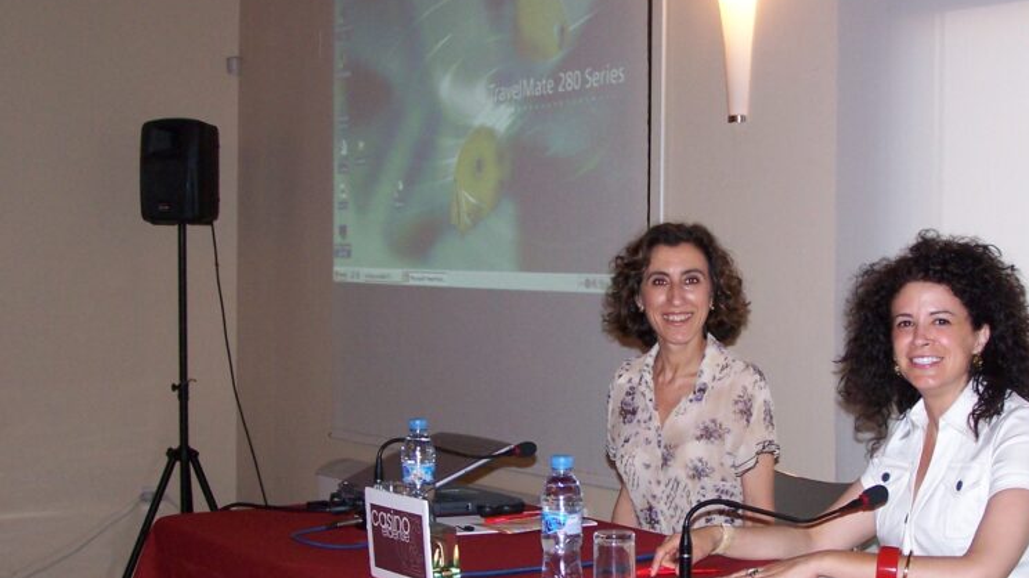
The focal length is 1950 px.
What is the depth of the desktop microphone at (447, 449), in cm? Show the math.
Edges: (375, 458), (535, 458)
True size across the line of sight ≈ 28.5 cm
Size in pixels = 535 - 375 = 160 px
Distance = focal length · true size / size in pixels = 1950 · 28.5 / 160 = 347.3 cm
